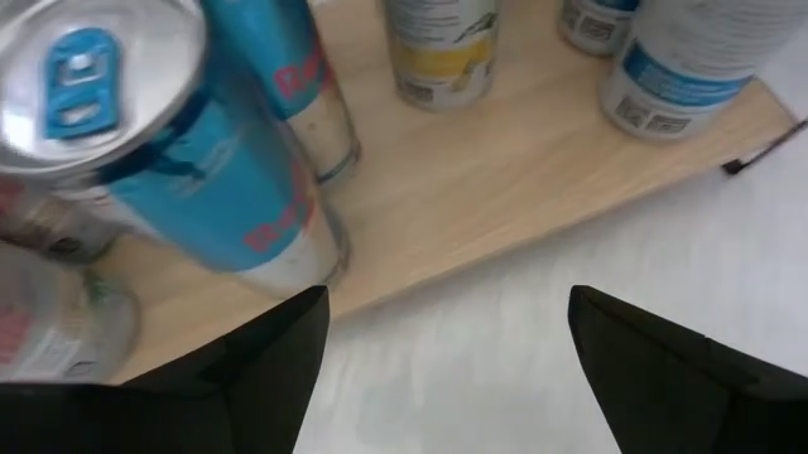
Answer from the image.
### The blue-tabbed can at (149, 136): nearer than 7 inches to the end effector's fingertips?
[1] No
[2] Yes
2

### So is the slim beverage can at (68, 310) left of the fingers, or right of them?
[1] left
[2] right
1

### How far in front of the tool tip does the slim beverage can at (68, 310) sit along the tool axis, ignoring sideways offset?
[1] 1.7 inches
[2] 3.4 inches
1

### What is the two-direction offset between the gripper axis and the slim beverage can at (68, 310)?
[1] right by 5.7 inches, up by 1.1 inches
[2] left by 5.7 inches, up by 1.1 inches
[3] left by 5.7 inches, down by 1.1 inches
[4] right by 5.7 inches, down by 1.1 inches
3

